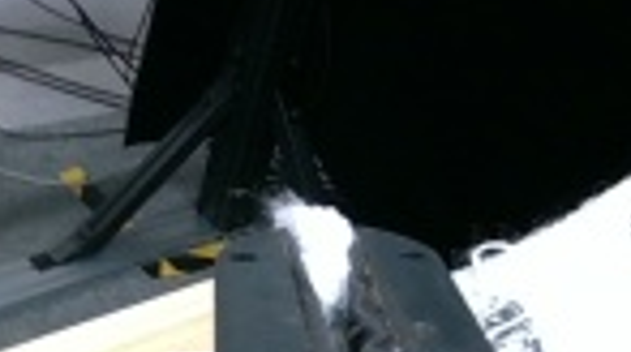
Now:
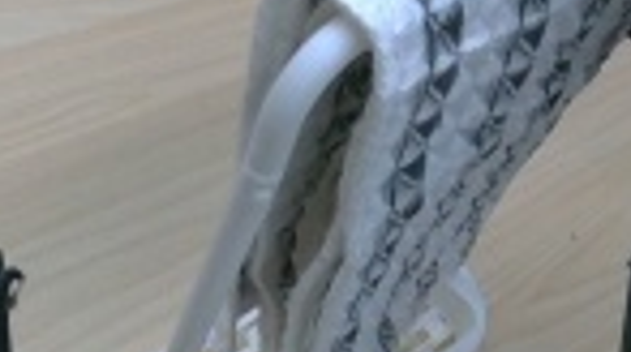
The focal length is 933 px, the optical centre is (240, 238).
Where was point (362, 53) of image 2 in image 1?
out of view
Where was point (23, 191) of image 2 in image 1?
out of view
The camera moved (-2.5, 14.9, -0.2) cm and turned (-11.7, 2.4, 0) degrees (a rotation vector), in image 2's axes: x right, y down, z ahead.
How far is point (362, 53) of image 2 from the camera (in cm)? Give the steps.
Same point in image 1: out of view, so can't triangulate
Depth ≈ 15.4 cm
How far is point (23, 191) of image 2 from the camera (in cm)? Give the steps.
Same point in image 1: out of view, so can't triangulate
Depth ≈ 36.3 cm
